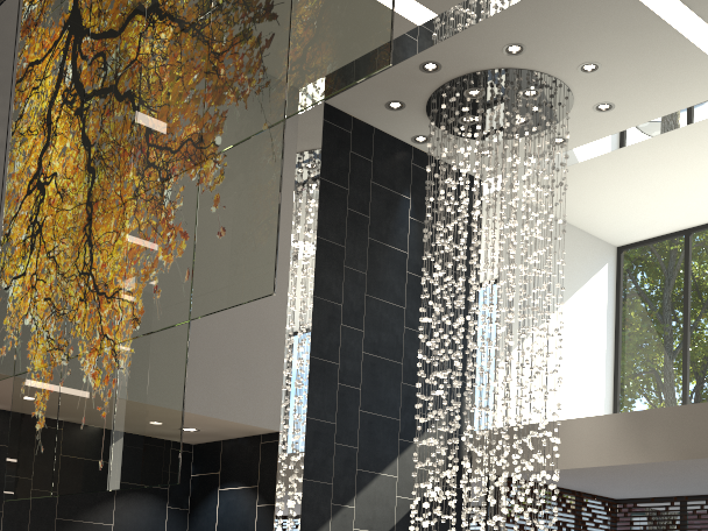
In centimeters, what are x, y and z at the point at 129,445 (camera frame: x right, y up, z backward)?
(-81, -63, -355)

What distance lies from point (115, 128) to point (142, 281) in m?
0.75

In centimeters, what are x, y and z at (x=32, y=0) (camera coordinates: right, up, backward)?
(-155, 125, -512)

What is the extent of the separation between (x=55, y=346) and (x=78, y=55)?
4.25 feet

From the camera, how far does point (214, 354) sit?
834 cm

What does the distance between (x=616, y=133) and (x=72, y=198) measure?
23.3 feet

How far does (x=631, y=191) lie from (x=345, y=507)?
491 cm

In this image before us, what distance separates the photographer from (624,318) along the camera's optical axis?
12748mm

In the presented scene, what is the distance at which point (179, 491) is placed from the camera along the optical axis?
9.29m

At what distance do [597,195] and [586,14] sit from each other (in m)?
3.43

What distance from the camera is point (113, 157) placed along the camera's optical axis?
414cm

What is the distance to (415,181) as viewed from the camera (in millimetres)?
10609

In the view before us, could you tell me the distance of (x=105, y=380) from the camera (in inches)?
149

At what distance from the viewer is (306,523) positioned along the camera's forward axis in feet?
28.3

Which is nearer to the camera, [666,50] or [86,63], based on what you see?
[86,63]

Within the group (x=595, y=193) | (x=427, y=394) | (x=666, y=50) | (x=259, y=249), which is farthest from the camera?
(x=595, y=193)

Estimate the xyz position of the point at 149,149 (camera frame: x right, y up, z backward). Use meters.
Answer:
(-0.77, 0.43, -3.94)

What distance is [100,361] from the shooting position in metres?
3.85

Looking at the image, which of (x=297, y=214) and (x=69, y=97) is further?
(x=297, y=214)

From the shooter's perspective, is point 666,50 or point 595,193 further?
point 595,193

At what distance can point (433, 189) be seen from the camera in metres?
10.8

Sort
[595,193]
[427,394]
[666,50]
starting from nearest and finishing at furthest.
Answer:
[666,50] < [427,394] < [595,193]

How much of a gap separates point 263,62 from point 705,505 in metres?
9.41
